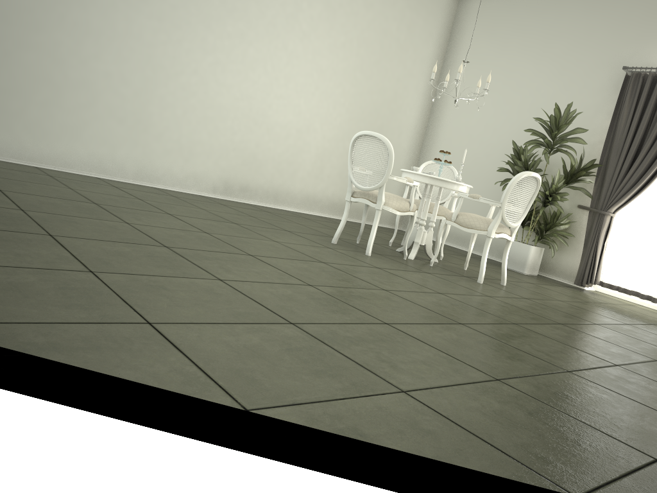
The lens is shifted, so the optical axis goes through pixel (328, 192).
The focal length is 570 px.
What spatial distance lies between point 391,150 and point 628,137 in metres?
3.29

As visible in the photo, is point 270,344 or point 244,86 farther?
point 244,86

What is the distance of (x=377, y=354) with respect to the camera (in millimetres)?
2181

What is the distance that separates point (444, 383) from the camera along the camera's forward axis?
79.9 inches

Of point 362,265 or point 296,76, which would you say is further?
point 296,76

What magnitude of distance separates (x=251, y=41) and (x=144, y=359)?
18.3 feet

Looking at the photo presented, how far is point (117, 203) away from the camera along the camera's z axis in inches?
173

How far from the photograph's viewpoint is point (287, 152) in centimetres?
731

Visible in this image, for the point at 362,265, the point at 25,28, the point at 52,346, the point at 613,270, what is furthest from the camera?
the point at 613,270

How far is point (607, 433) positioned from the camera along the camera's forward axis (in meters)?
1.93

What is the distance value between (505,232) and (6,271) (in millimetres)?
4143

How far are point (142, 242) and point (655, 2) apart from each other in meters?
6.56

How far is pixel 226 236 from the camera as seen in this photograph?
4.08 metres

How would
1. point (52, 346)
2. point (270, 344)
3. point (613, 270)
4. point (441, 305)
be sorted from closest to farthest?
point (52, 346) → point (270, 344) → point (441, 305) → point (613, 270)

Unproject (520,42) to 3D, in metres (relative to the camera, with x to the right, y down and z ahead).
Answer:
(2.69, -2.11, 7.97)

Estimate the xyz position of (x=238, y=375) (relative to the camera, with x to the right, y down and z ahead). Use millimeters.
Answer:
(-262, 529, 1645)

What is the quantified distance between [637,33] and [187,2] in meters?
5.28

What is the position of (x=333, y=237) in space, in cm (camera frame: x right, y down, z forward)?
(5, 44, 569)

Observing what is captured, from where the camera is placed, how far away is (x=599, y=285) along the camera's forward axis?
21.8ft

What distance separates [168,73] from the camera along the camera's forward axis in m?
6.09

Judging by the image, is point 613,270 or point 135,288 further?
point 613,270

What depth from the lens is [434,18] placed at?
28.2 ft

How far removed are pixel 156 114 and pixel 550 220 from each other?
4766 mm
